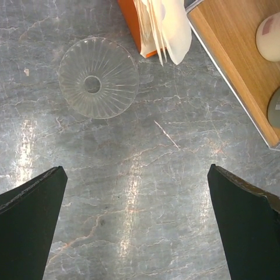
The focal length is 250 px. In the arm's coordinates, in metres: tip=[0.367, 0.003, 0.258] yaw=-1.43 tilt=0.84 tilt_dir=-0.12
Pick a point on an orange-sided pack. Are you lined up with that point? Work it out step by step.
Orange-sided pack: at (132, 19)
Where the gripper would land, going straight down: (90, 141)
Offset right in the image ≈ 0.051 m
Offset up in the image ≈ 0.167 m
Image right, in the arm's axes = (cos(yaw), sin(yaw)) = (cos(-1.43), sin(-1.43)) = (0.140, -0.990)
Image up, in the arm's axes = (-sin(yaw), cos(yaw)) = (0.990, 0.140)
Move = offset right · image right + offset up · image up = 0.051 · (0.140, -0.990) + 0.167 · (0.990, 0.140) = (0.172, -0.027) m
Target = tip + move = (0.367, 0.003) + (0.172, -0.027) = (0.539, -0.024) m
Length of the move = √(0.172² + (-0.027)²) = 0.174 m
Lined up (within 0.02 m)? 0.174 ≥ 0.02, so no
